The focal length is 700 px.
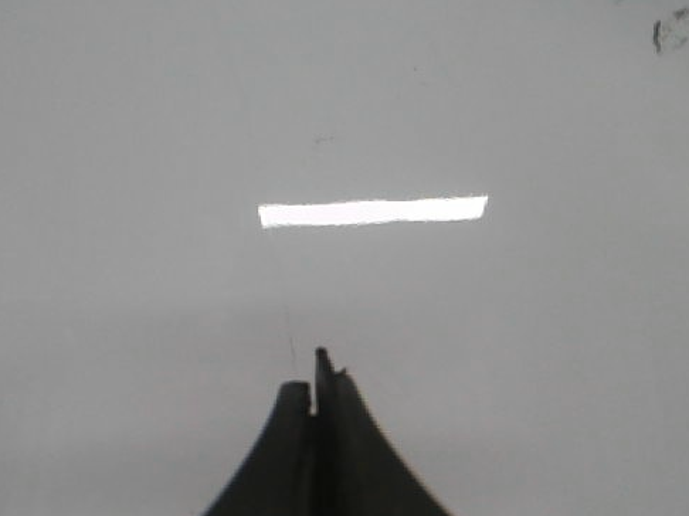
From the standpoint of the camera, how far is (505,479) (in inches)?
12.12

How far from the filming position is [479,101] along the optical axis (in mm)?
318

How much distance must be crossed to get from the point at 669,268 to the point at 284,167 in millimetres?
174

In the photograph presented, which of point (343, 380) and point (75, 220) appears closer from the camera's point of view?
point (343, 380)

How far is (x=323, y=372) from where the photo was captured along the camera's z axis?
306 mm

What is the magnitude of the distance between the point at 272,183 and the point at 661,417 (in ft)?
0.638

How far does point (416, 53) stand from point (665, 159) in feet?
0.393

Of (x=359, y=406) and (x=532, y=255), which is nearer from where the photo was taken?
(x=359, y=406)

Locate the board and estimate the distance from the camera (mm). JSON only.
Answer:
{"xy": [73, 88], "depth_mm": 313}

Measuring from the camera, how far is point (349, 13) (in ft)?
1.055

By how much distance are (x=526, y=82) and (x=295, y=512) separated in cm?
28.0

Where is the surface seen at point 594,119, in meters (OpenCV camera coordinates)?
(0.111, -0.062, 0.319)

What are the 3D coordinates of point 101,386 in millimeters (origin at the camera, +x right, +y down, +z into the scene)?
(-109, 58, 311)

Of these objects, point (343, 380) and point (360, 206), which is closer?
point (343, 380)

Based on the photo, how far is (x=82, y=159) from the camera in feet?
1.024

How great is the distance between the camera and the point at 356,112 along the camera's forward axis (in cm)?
31.5

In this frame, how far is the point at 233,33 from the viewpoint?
318mm

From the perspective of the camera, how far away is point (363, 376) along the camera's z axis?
1.004ft
